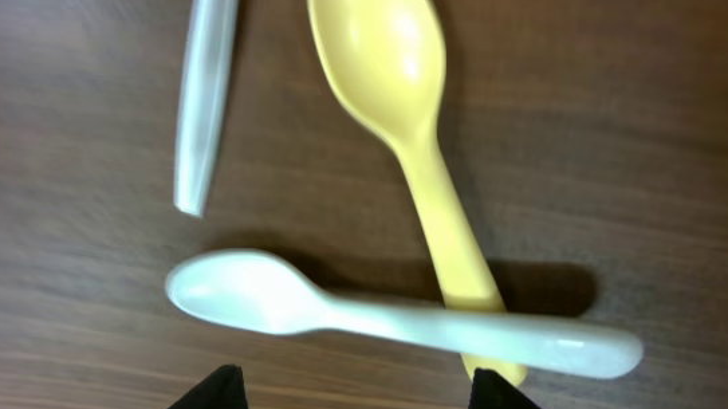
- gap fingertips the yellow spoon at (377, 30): 0.091 m.
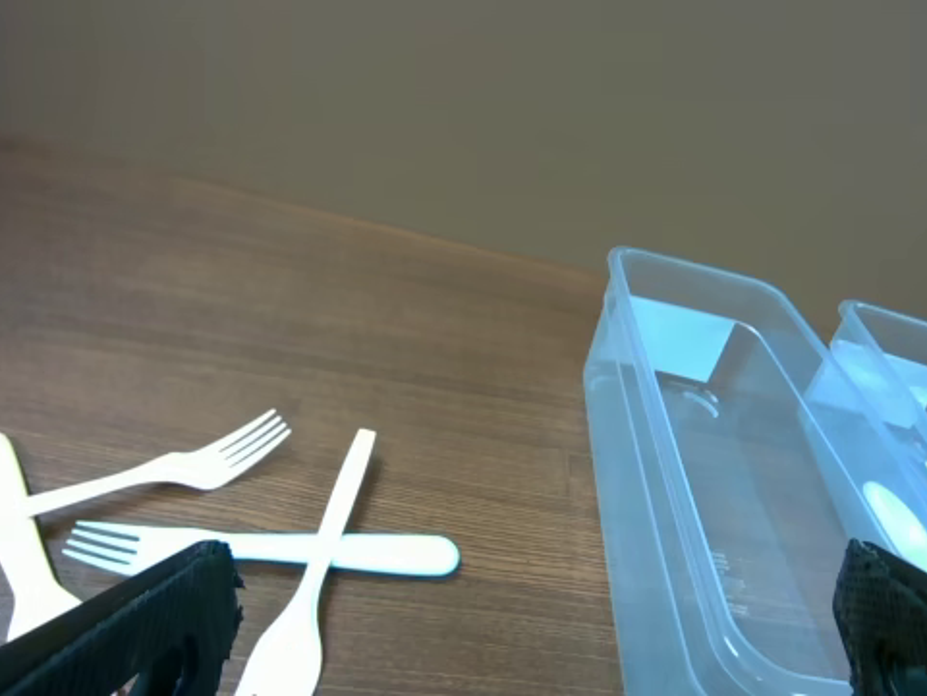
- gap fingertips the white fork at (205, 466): 0.264 m.
